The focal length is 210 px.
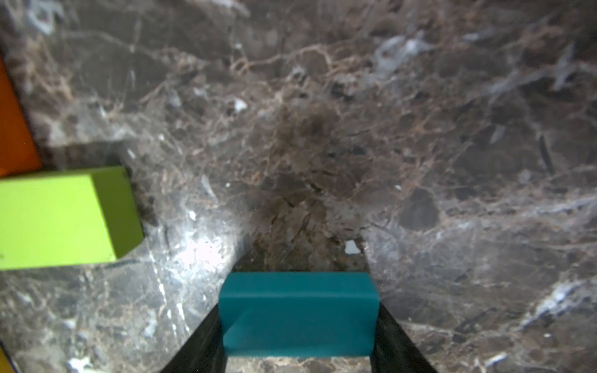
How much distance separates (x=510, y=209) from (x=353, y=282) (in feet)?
0.23

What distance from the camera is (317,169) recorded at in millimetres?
81

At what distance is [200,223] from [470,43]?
11.4 centimetres

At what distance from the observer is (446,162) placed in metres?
0.08

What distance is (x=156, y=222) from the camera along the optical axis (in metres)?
0.09

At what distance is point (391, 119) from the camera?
76 mm

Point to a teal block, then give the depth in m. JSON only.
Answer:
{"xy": [299, 303], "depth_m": 0.078}

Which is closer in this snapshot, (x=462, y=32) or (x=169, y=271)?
(x=462, y=32)

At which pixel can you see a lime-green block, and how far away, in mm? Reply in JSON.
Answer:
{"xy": [61, 216], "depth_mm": 70}

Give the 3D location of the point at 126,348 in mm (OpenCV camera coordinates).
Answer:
(-84, 73, 104)

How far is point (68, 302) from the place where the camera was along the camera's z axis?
0.10 m

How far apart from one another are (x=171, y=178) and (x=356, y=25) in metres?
0.08

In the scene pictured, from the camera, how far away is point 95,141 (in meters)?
0.08

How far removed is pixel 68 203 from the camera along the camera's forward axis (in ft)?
0.23

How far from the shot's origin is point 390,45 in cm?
7.0

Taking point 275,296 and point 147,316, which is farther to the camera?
point 147,316

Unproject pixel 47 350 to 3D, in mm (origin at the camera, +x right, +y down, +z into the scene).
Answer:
(-124, 74, 104)

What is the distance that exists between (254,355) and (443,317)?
8.7cm
